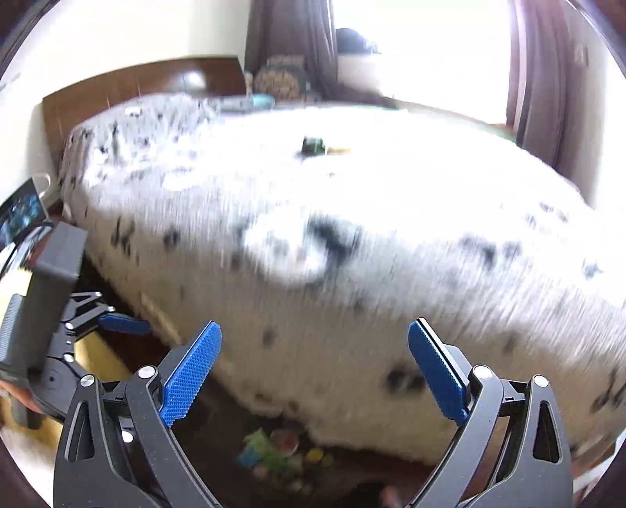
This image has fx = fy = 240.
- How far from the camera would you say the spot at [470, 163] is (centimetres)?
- ~40.0 centimetres
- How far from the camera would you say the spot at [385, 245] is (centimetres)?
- ~17.9 centimetres
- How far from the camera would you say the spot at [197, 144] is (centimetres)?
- ~57.0 centimetres
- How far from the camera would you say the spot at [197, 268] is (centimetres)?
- ~19.8 centimetres
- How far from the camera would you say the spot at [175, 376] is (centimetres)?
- ~6.9 centimetres
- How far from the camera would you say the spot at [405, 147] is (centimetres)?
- ~44.6 centimetres
